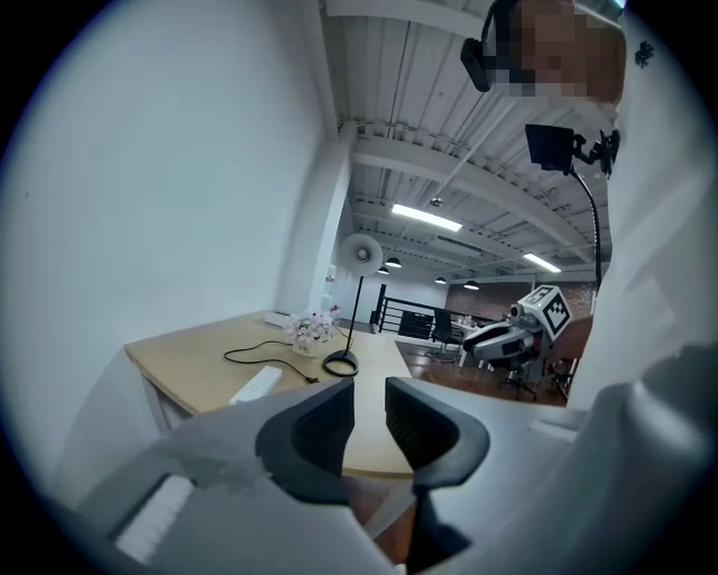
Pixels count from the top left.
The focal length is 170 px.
Pixel (268, 282) appears at a camera distance of 4 feet.
Pixel (427, 229) is at a depth of 12 feet.
Between pixel (236, 297) and pixel (300, 413), the one that comes first in depth is pixel (300, 413).
The camera is separated from pixel (303, 264) by 5 feet.
The segment joining pixel (236, 297) and pixel (401, 221) has a length of 12 feet.
